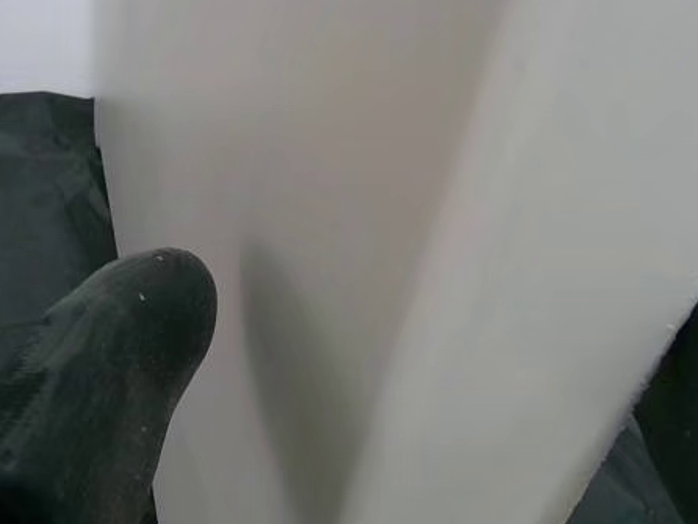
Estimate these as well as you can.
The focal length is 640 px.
How far is the spot at [60, 360] from me, looking through this camera in m? Digits only.

0.063

Find the depth of the spot at [438, 243]. (in m) Digits only.

0.063

Distance, the spot at [438, 243] to the spot at [615, 226] in m? Digits only.

0.018

hey which is further back, the spot at [600, 161] or the spot at [586, 448]

spot at [586, 448]

